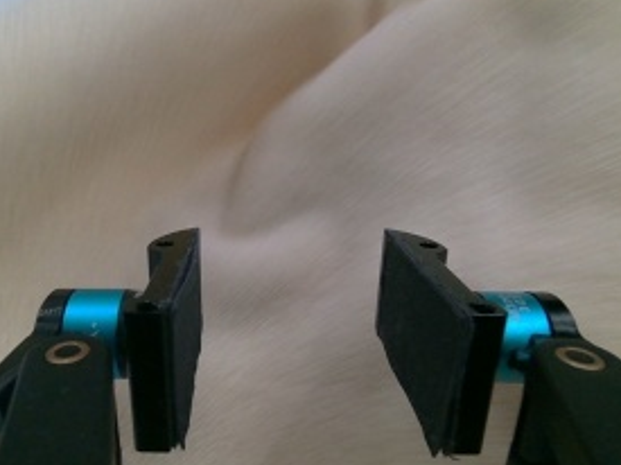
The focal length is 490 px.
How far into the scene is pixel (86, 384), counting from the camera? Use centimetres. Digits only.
6.0
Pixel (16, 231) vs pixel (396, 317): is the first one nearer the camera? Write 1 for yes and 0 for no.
0
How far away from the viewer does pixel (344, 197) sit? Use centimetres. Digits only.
17.5
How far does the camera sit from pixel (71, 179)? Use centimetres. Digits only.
15.7
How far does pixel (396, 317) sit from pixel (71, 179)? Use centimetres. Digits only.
11.8
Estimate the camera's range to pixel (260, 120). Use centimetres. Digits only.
18.6
